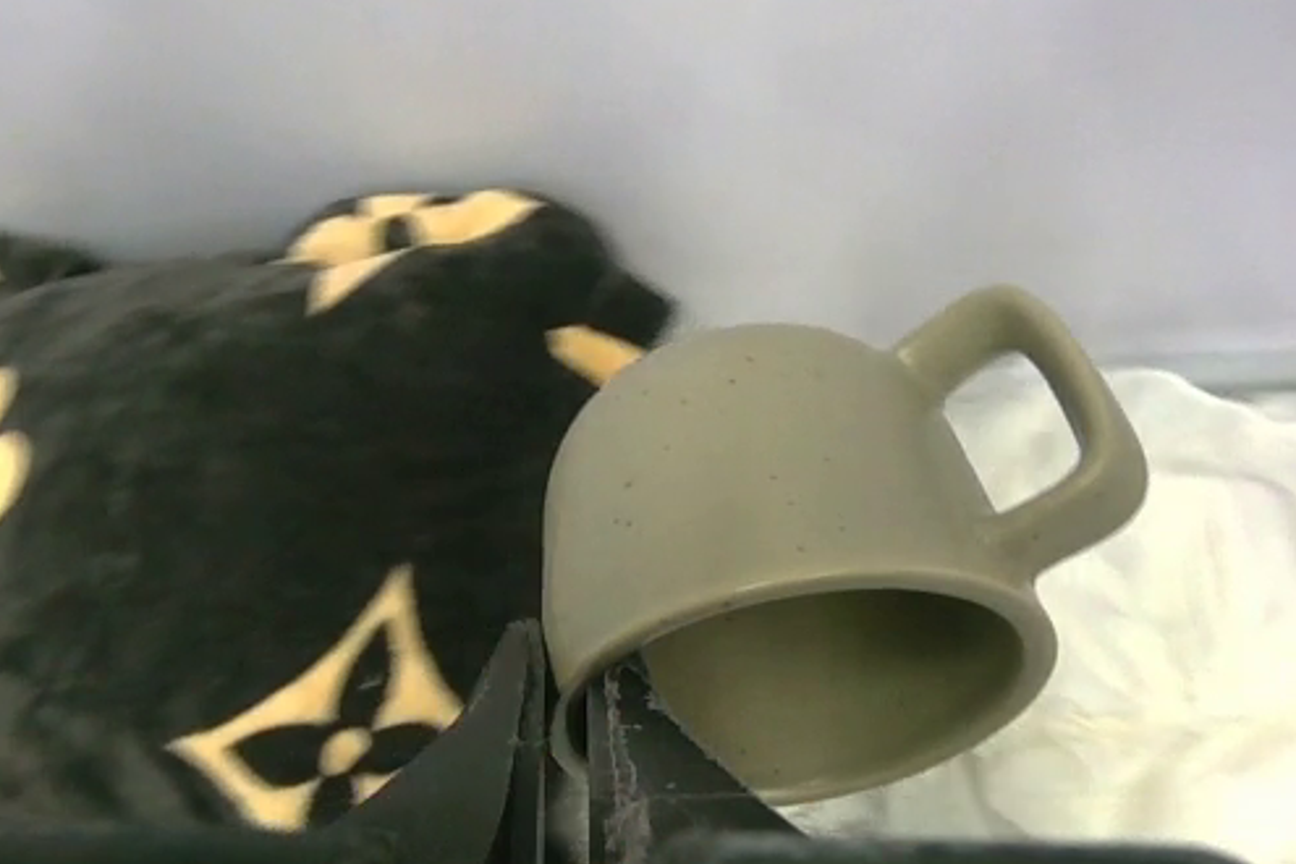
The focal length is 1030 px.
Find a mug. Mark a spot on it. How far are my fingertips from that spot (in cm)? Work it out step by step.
Where the fingertips would meet: at (572, 645), depth ~ 14.9 cm
Mug: at (773, 524), depth ~ 11.2 cm
Ahead = object depth - fingertip depth = 11.2 - 14.9 = -3.7 cm
Right of the fingertips ~ 2.2 cm
Down from the fingertips ~ -1.8 cm
Total distance = sqrt(ahead**2 + right**2 + down**2) = sqrt((-3.7)**2 + 2.2**2 + (-1.8)**2) = 4.7 cm
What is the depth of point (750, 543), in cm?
11.2
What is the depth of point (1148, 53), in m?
0.459
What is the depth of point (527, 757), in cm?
9.5
